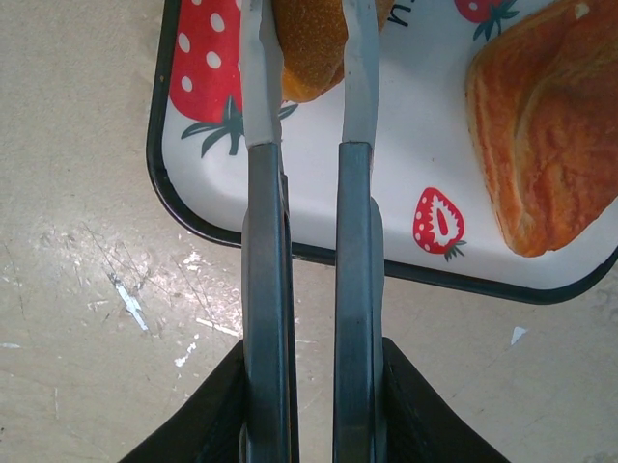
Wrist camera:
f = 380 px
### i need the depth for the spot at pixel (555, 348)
~25.3 centimetres

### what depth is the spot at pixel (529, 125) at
~16.8 centimetres

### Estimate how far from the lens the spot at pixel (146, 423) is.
~23.9 centimetres

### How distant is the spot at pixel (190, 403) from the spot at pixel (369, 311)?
~3.9 centimetres

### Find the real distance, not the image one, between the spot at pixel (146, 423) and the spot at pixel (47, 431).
~6.0 centimetres

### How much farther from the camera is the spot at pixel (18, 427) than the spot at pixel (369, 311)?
~15.1 centimetres

